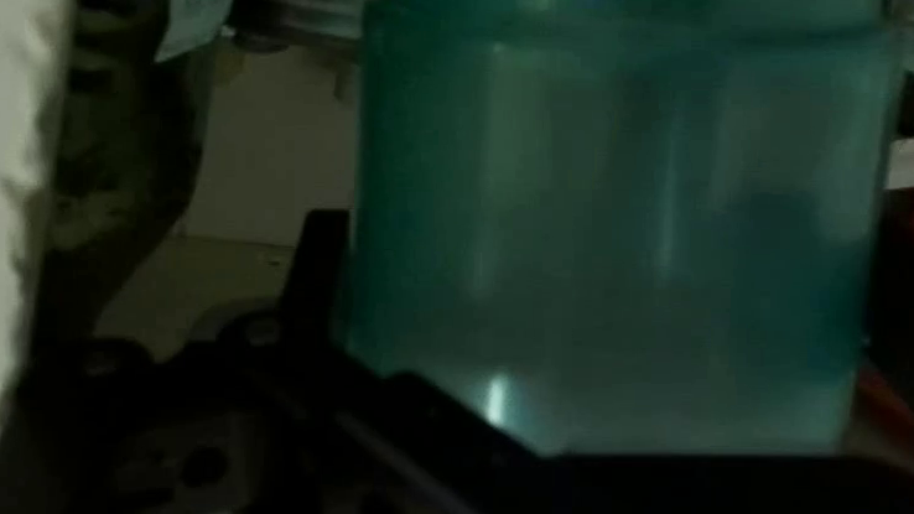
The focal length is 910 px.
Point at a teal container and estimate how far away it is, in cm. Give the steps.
Pixel: (631, 73)
Edge pixels: (366, 39), (893, 89)
Size in pixels = √((893 − 366)² + (89 − 39)²) = 529 px
Physical size ≈ 7.8 cm
Depth = focal length × physical size / size in pixels = 910 × 7.8 / 529 = 13.4 cm
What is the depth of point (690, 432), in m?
0.131
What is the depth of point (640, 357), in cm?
12.9
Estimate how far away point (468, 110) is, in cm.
12.7
